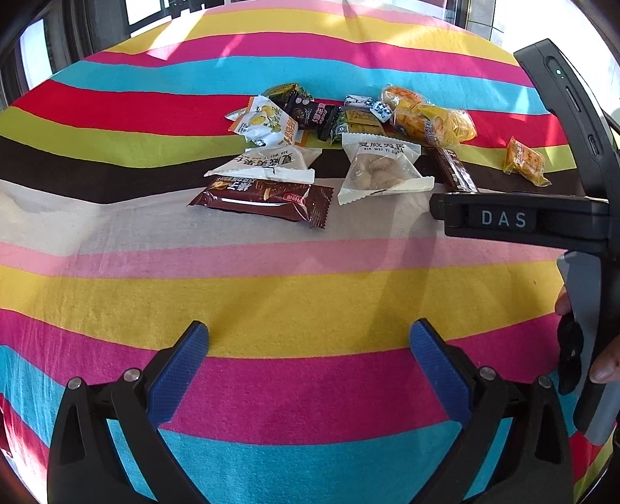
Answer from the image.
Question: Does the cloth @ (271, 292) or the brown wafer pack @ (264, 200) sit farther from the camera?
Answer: Seen from the camera, of the cloth @ (271, 292) and the brown wafer pack @ (264, 200) the further one is the brown wafer pack.

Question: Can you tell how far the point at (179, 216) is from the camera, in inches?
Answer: The estimated depth of the point at (179, 216) from the camera is 6.3 inches.

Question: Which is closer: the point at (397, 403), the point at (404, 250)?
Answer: Comparing the point at (397, 403) with the point at (404, 250), the nearer to the camera is the point at (397, 403).

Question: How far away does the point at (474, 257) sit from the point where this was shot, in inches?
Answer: Along the camera's viewing axis, the point at (474, 257) is 5.4 inches out.

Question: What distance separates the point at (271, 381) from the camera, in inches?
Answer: The point at (271, 381) lies at roughly 3.9 inches from the camera.

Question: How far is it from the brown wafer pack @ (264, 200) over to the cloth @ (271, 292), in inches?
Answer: The distance of the brown wafer pack @ (264, 200) from the cloth @ (271, 292) is about 2.3 inches.

